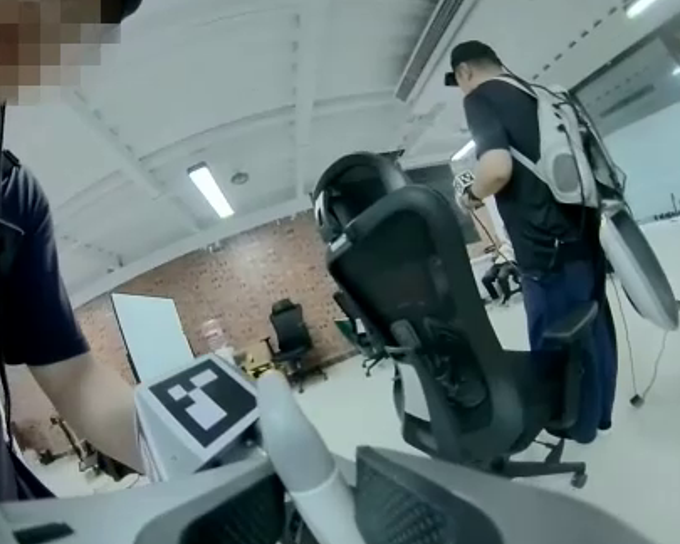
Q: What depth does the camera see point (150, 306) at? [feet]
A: 7.6
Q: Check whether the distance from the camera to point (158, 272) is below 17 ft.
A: Yes.
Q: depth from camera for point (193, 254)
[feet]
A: 12.2
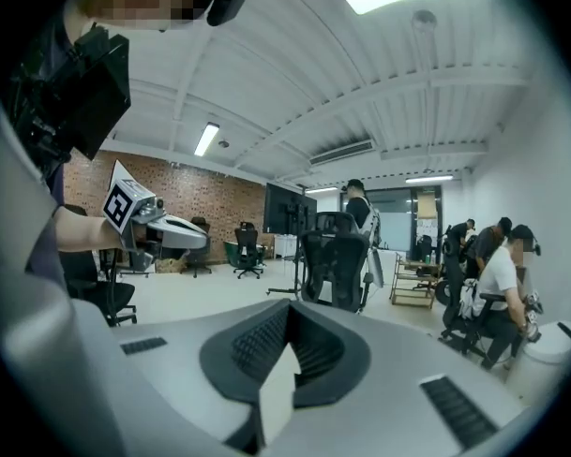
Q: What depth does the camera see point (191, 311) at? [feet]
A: 4.7
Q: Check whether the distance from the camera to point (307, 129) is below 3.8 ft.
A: No.
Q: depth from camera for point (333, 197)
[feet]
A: 15.6
